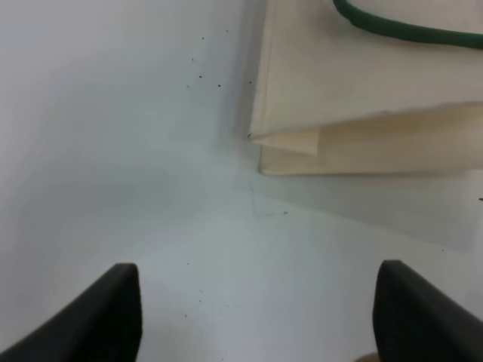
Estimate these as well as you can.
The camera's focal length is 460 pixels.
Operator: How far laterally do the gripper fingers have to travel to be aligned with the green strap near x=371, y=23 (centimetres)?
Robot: 11 cm to the right.
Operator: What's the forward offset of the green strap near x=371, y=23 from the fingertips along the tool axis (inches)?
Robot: 13 in.
